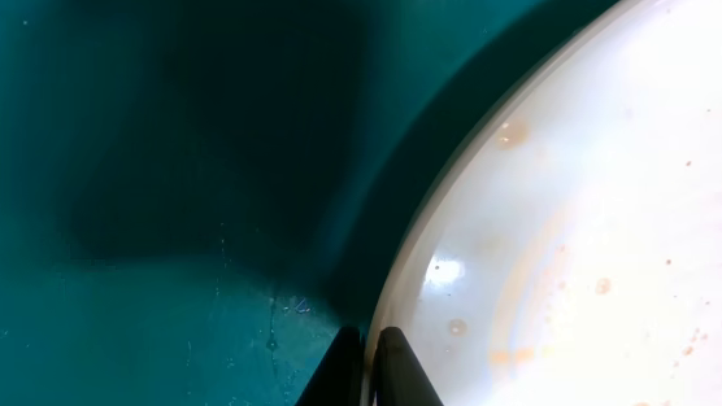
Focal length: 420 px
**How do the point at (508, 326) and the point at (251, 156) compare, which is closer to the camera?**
It's the point at (251, 156).

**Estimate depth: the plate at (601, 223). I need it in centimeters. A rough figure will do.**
Roughly 10 centimetres.

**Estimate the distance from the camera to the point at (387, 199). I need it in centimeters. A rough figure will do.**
The depth is 9 centimetres.

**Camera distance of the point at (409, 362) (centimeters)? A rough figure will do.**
Roughly 8 centimetres from the viewpoint.

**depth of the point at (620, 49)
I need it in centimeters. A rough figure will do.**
9 centimetres from the camera.

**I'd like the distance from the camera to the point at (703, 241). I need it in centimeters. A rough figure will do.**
Approximately 11 centimetres.

